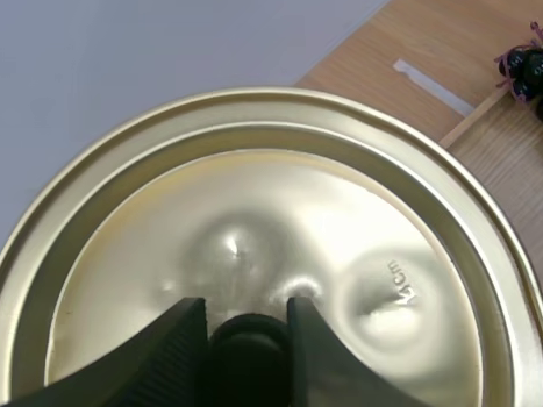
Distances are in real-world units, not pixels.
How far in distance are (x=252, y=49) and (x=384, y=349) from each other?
337mm

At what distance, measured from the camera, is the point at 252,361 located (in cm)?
11.3

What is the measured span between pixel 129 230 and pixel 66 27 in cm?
43.0

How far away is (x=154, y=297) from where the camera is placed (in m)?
0.149

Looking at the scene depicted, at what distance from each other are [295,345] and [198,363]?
36mm

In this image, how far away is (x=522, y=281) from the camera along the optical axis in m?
0.126

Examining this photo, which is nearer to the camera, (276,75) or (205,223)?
(205,223)

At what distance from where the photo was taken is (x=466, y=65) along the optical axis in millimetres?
394

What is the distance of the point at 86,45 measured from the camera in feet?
1.560

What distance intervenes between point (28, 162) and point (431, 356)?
16.75 inches

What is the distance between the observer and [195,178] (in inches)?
5.99

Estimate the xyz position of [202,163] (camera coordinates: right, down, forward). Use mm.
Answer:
(-23, -13, 153)

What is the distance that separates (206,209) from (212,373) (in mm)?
55

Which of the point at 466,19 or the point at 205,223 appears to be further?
the point at 466,19

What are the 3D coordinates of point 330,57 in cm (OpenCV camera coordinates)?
(5.7, -14.1, 43.3)

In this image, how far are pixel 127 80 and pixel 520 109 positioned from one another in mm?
355

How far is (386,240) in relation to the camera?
142 millimetres

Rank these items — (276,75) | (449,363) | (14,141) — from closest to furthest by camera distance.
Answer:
(449,363), (276,75), (14,141)

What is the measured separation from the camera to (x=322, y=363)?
81 millimetres

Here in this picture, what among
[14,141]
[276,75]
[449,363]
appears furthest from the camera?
[14,141]

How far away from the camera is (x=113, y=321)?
149 mm

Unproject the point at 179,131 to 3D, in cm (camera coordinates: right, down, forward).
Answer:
(-2.9, -2.3, 14.7)
